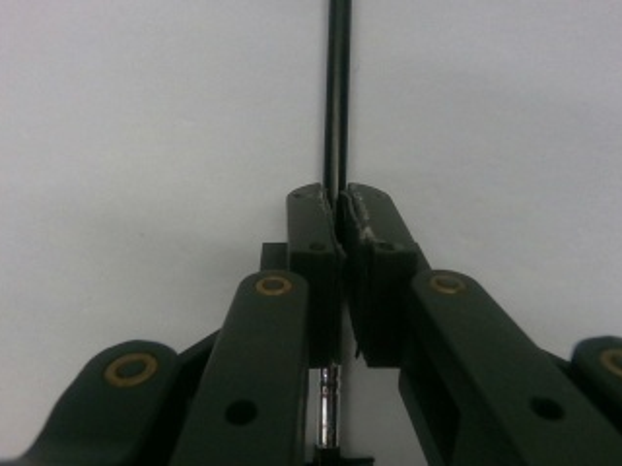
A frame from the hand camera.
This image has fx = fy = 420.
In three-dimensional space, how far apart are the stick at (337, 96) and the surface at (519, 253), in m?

roughly 0.063 m

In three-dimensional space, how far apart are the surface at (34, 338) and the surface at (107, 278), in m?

roughly 0.025 m

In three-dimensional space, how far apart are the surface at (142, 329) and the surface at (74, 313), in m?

roughly 0.018 m

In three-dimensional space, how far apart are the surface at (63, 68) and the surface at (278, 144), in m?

roughly 0.061 m

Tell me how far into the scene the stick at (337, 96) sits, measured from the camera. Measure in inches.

Close to 4.4 in.

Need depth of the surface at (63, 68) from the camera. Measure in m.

It's roughly 0.111 m from the lens.

